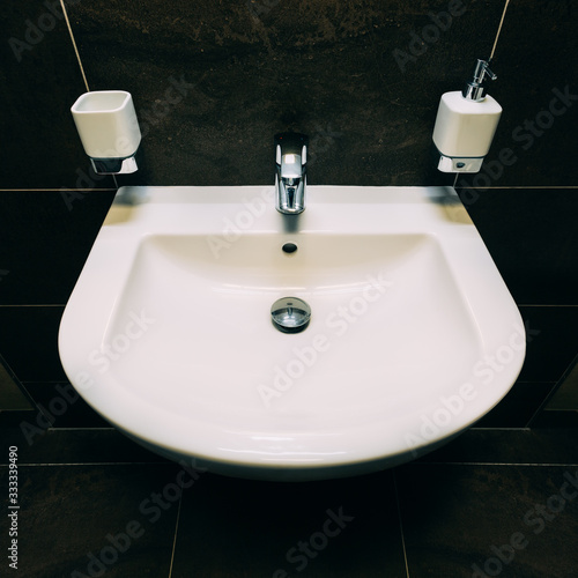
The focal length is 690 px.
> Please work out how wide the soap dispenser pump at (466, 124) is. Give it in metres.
0.08
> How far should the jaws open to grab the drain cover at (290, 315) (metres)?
0.06
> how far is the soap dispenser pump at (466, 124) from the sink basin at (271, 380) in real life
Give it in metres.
0.45
